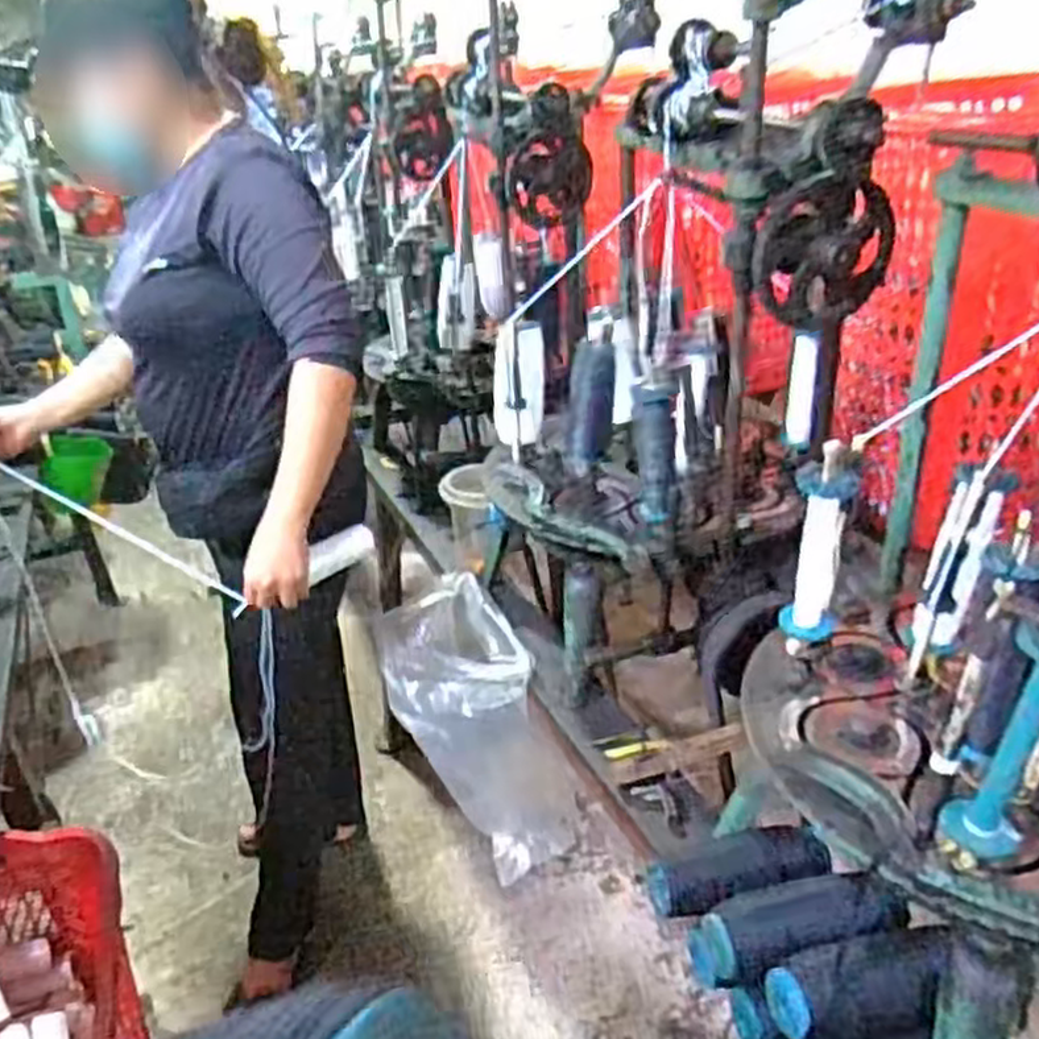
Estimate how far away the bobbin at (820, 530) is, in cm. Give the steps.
Endpoints: (836, 439), (799, 644)
Physical size ≈ 17.8 cm
Apparent size = sqrt((836 - 799)^2 + (644 - 439)^2) = 208 px
Focal length ≈ 950 px
Distance from the camera = focal length * physical size / apparent size = 950 * 17.8 / 208 = 81.3 cm
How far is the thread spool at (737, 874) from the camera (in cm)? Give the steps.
Endpoints: (649, 900), (824, 843)
Physical size ≈ 16.2 cm
Apparent size = sqrt((824 - 649)^2 + (900 - 843)^2) = 184 px
Distance from the camera = focal length * physical size / apparent size = 950 * 16.2 / 184 = 83.6 cm
